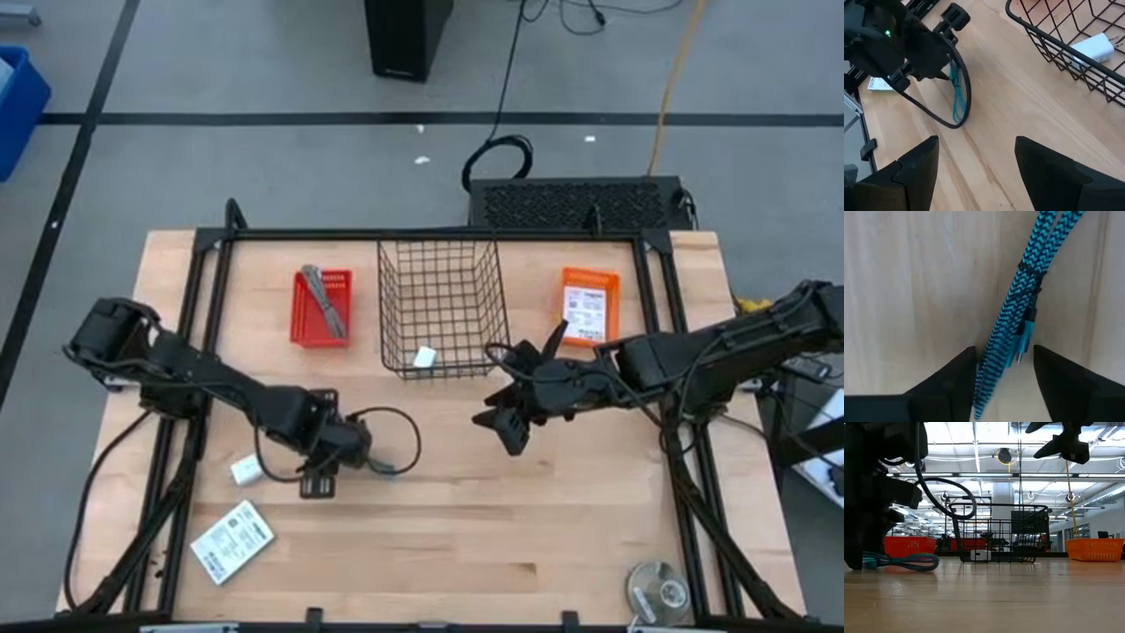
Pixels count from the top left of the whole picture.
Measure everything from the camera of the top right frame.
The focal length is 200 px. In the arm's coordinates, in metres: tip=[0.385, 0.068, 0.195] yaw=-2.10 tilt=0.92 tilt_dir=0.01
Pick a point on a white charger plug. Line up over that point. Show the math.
White charger plug: pixel (1094, 46)
Going straight down, the gripper lands at: (1050, 172)
Error right in the picture ~ 0.084 m
Error up in the picture ~ 0.152 m
Picture right, in the arm's axes = (cos(yaw), sin(yaw)) = (cos(-2.10), sin(-2.10)) = (-0.505, -0.863)
Picture up, in the arm's axes = (-sin(yaw), cos(yaw)) = (0.863, -0.505)
Move = error right * picture right + error up * picture up = 0.084 * (-0.505, -0.863) + 0.152 * (0.863, -0.505) = (0.089, -0.149) m
Goal = tip + move = (0.385, 0.068) + (0.089, -0.149) = (0.474, -0.081) m
Distance to move = sqrt(0.089**2 + (-0.149)**2) = 0.174 m
Already lined up (within 0.02 m)? 0.174 >= 0.02, so no
